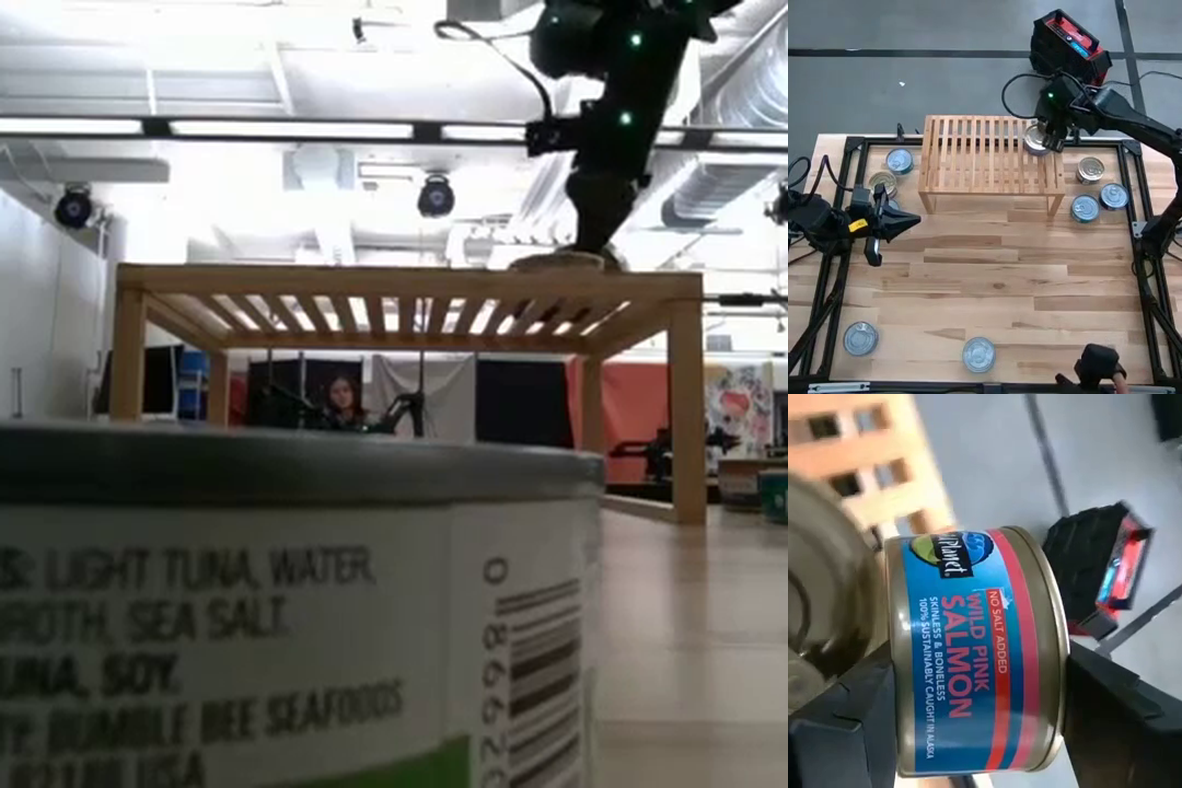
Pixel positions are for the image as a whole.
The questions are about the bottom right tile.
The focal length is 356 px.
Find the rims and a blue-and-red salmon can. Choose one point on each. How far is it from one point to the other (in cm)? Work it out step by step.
Rims: pixel (900, 724), depth ≈ 8.4 cm
Blue-and-red salmon can: pixel (975, 651), depth ≈ 8.4 cm
Difference across the image ≈ 2.5 cm
Depth difference = 8.4 − 8.4 = 0.0 cm
Total distance = √(difference across the image² + depth difference²) = √(2.5² + 0.0²) = 2.5 cm
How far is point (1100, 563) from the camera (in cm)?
129.0
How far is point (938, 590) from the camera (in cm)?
8.9
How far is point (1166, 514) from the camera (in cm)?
219.4
